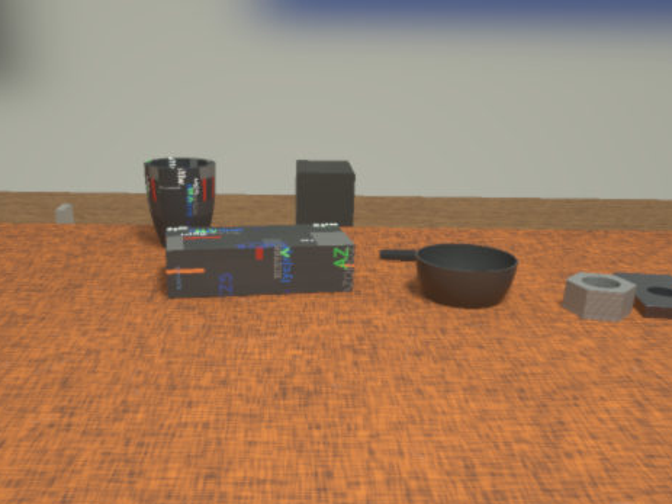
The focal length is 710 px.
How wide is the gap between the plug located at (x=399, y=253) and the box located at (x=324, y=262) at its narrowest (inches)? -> roughly 1.7 in
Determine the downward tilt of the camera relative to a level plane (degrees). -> roughly 16 deg
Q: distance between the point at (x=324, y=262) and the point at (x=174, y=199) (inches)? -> roughly 5.9 in
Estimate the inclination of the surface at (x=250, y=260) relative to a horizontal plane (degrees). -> roughly 90 deg
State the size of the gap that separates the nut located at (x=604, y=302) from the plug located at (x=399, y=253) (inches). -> roughly 5.0 in
